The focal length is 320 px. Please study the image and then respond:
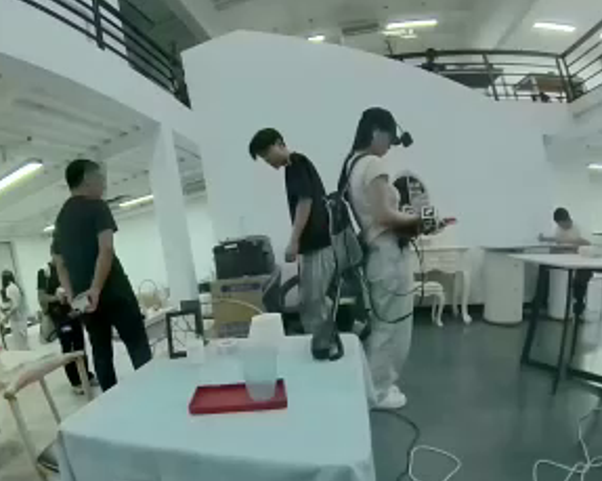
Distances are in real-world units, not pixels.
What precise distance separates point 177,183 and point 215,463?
308.3 centimetres

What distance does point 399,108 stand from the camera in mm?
3489

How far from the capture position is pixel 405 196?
345.8 cm

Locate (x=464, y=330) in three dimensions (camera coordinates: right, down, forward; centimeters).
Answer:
(150.9, 71.7, 286.1)

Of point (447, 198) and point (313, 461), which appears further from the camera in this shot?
point (447, 198)

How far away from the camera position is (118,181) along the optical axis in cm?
427.3

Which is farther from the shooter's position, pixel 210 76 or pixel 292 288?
pixel 210 76

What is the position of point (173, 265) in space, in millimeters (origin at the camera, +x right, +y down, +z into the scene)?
(-1231, 207, 2971)

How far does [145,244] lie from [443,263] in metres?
3.736

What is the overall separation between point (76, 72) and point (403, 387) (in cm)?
307.1

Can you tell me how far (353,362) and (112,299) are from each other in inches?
52.16

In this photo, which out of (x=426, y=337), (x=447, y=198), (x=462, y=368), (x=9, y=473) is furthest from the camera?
(x=447, y=198)

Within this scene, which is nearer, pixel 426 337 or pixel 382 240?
pixel 382 240

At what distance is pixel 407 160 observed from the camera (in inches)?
136.84

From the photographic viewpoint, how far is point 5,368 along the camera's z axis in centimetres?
128.9

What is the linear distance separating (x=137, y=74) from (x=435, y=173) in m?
2.990

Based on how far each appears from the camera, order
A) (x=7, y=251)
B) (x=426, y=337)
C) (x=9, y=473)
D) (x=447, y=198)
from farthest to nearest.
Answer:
(x=7, y=251) → (x=447, y=198) → (x=426, y=337) → (x=9, y=473)

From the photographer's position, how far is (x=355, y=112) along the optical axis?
3544 millimetres

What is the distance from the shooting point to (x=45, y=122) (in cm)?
256.1

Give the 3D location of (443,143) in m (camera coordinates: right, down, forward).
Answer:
(1.449, -0.997, 3.422)

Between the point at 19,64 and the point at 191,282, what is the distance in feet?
7.589

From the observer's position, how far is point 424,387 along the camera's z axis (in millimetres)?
1865

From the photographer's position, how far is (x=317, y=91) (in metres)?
3.597
